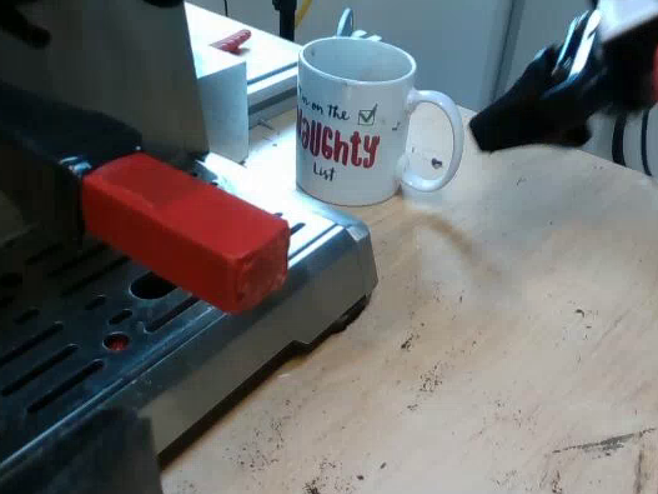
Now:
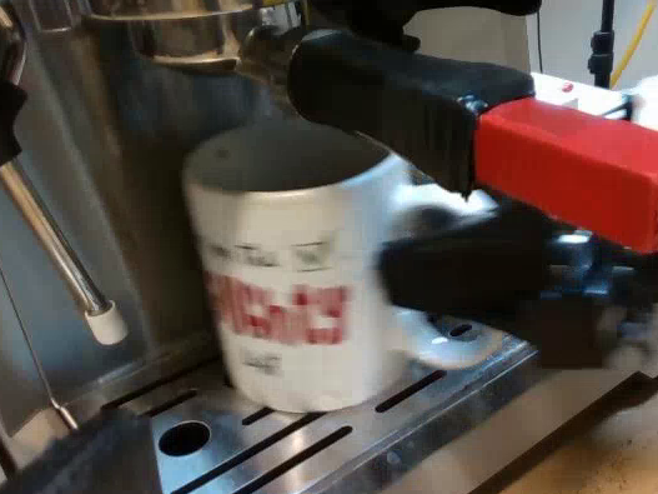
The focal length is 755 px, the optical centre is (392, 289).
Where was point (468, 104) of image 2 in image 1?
[71, 167]
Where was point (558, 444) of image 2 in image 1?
[224, 412]
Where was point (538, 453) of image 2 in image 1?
[205, 423]
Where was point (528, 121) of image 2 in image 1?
[129, 186]
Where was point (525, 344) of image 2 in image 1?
[185, 328]
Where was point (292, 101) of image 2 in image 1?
out of view
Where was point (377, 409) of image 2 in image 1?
[29, 410]
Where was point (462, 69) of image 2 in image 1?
[69, 119]
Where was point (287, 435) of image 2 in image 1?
out of view
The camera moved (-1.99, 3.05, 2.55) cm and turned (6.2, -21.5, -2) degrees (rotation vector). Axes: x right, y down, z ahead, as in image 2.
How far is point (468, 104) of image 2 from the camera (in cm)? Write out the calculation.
Same point in image 1: (71, 167)
Lens distortion: small
With the camera's turn undone = (71, 167) rotated by (-6.2, 21.5, 2) degrees = (376, 251)
Parallax in y = 251 - 104 = 147 px
Pixels from centre = 251 - 289 = -38 px
Depth = (focal length × move down - pixels from centre × move ahead) / parallax = (755 × 3.05 - (-38) × 2.55) / 147 = (2302.75 - (-96.9)) / 147 = 2399.65 / 147 = 16.3 cm
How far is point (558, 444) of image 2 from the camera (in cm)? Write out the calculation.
Same point in image 1: (224, 412)
Lens distortion: small
With the camera's turn undone = (224, 412) rotated by (-6.2, 21.5, 2) degrees = (505, 495)
Parallax in x = 505 - 558 = -53 px
Pixels from centre = 505 - 392 = 113 px
Depth = (focal length × move right - pixels from centre × move ahead) / parallax = (755 × (-1.99) - 113 × 2.55) / (-53) = (-1502.45 - 288.15) / (-53) = -1790.6 / (-53) = 33.8 cm
